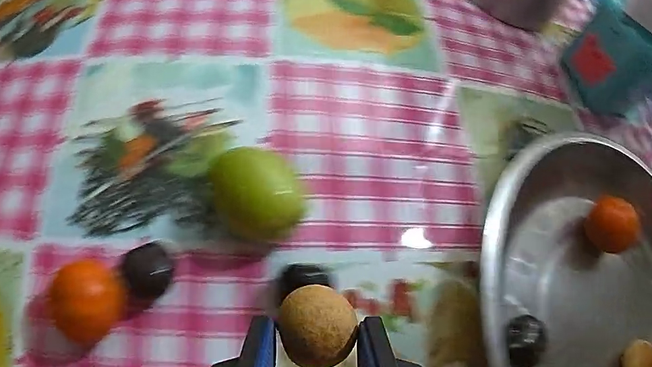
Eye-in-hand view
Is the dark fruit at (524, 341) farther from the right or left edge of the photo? Left
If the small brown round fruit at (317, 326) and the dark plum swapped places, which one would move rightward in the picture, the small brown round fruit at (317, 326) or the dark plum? The dark plum
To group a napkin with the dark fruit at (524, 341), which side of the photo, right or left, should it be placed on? Right
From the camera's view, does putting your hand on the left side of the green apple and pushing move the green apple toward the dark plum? No
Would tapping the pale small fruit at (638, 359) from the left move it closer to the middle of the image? No
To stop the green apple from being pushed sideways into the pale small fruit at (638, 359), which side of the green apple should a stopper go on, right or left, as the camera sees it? Right
